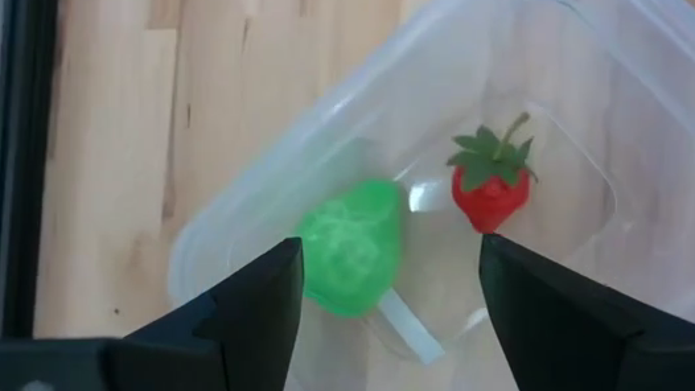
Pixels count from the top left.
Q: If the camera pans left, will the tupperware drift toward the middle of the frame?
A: no
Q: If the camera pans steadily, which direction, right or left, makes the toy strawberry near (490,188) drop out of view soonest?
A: left
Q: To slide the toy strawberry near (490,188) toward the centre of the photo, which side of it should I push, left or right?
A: right
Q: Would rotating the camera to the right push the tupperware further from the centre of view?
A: no
